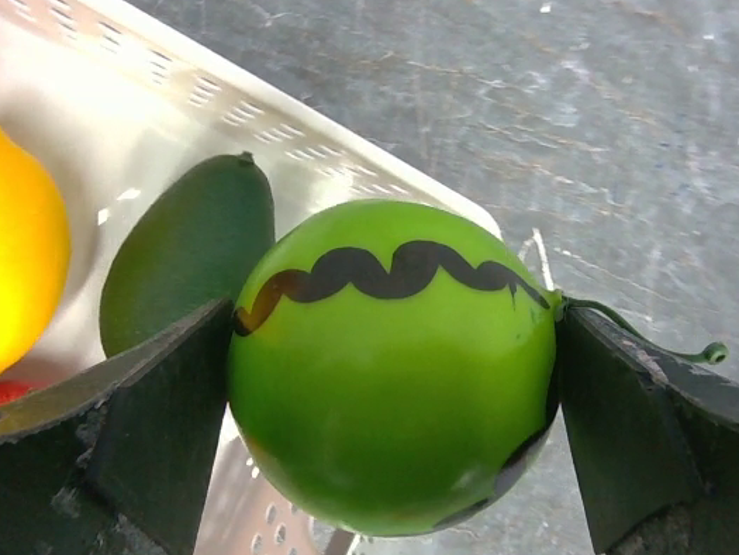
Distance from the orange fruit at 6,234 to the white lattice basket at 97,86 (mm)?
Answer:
Just about 77 mm.
